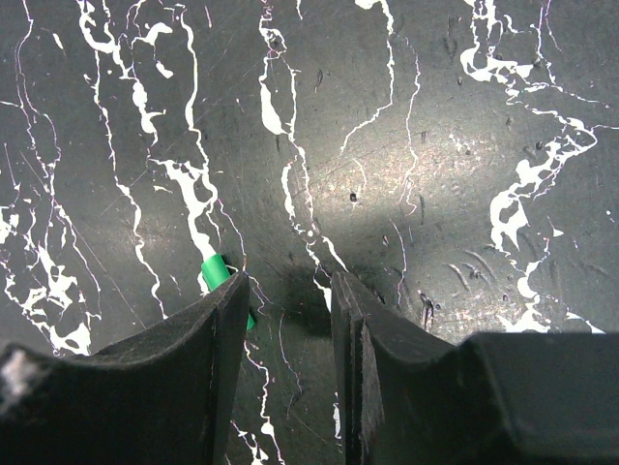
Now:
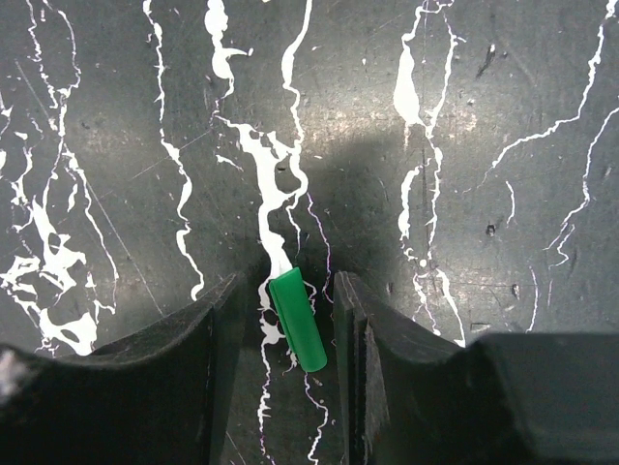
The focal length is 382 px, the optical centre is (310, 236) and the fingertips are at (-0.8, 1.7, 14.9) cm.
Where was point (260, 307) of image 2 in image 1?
[201, 292]
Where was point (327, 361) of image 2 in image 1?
[254, 325]
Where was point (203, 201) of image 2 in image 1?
[150, 220]
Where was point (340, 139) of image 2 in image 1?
[233, 156]
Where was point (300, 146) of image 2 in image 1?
[207, 167]
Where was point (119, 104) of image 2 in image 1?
[87, 165]
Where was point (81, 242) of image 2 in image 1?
[72, 269]
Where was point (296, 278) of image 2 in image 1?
[217, 261]
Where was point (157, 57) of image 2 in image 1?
[106, 129]
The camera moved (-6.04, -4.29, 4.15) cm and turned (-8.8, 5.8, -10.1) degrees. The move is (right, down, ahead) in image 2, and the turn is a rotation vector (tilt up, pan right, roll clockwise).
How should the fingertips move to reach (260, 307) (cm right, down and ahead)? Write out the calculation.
Match in image 1: (201, 292)
Lens distortion: small
With the camera's turn undone = (201, 292) rotated by (8.8, -5.8, 10.1) degrees = (156, 210)
Disparity in x = 156 − 260 = -104 px
Pixels from centre = 156 − 310 = -154 px
Depth = (focal length × move right − pixels from centre × move ahead) / disparity = (382 × (-6.04) − (-154) × 4.15) / (-104) = (-2307.28 − (-639.1)) / (-104) = -1668.18 / (-104) = 16.0 cm
Right of the camera = (x − centre x) × depth / focal length = (260 − 310) × 16.0 / 382 = -2.1 cm
Down from the camera = (y − centre y) × depth / focal length = (307 − 236) × 16.0 / 382 = 3.0 cm
From the fingertips = (right, down, depth) − fingertips = (-2.1, 3.0, 16.0) − (-0.8, 1.7, 14.9) = (-1.3, 1.3, 1.1) cm
If I closed now, would that point be between the fingertips? maybe
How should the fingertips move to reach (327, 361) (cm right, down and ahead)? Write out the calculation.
Match in image 1: (254, 325)
Lens distortion: small
With the camera's turn undone = (254, 325) rotated by (8.8, -5.8, 10.1) degrees = (206, 252)
Disparity in x = 206 − 327 = -121 px
Pixels from centre = 206 − 310 = -104 px
Depth = (focal length × move right − pixels from centre × move ahead) / disparity = (382 × (-6.04) − (-104) × 4.15) / (-121) = (-2307.28 − (-431.6)) / (-121) = -1875.68 / (-121) = 15.5 cm
Right of the camera = (x − centre x) × depth / focal length = (327 − 310) × 15.5 / 382 = 0.7 cm
Down from the camera = (y − centre y) × depth / focal length = (361 − 236) × 15.5 / 382 = 5.1 cm
From the fingertips = (right, down, depth) − fingertips = (0.7, 5.1, 15.5) − (-0.8, 1.7, 14.9) = (1.5, 3.4, 0.6) cm
If I closed now, would that point be between the fingertips? no
